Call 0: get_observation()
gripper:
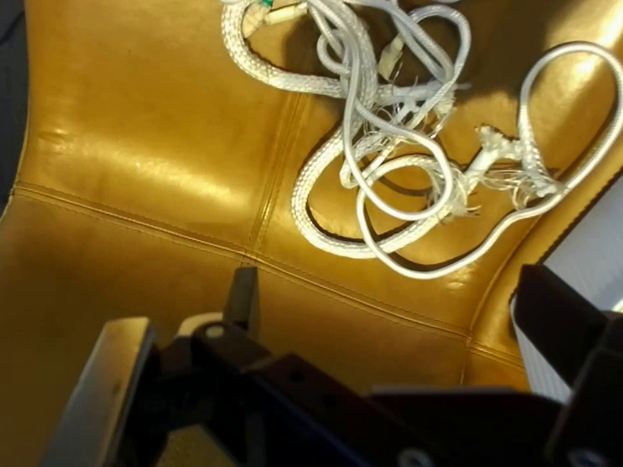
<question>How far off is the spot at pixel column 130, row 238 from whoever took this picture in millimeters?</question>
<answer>409</answer>
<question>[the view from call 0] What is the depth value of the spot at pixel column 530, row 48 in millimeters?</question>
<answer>320</answer>
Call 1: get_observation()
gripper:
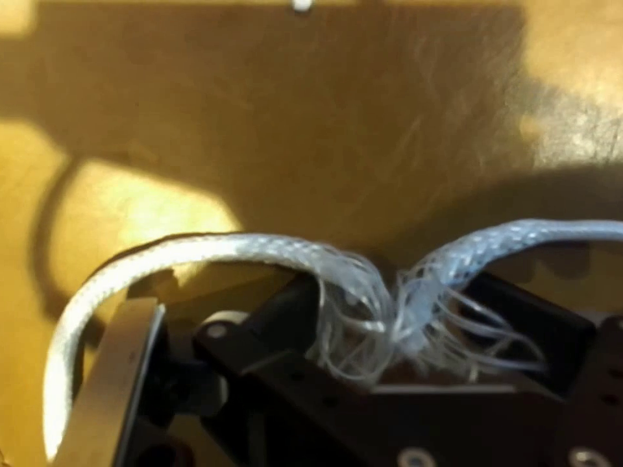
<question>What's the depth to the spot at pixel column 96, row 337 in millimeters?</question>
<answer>141</answer>
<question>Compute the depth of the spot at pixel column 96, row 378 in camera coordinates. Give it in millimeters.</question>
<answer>94</answer>
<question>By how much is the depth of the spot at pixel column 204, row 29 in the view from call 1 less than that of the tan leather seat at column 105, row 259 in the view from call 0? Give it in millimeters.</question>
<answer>266</answer>
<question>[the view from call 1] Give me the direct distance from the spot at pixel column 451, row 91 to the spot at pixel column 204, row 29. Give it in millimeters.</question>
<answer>73</answer>
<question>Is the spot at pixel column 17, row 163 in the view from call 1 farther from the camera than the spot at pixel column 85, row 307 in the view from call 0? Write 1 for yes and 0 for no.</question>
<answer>0</answer>
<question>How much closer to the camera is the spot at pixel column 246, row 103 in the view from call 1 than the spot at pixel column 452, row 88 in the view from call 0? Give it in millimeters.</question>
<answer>205</answer>
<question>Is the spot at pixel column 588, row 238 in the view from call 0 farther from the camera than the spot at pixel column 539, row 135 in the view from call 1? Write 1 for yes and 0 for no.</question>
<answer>1</answer>
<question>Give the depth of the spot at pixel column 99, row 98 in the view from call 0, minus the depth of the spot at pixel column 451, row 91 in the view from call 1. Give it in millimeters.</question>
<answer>236</answer>
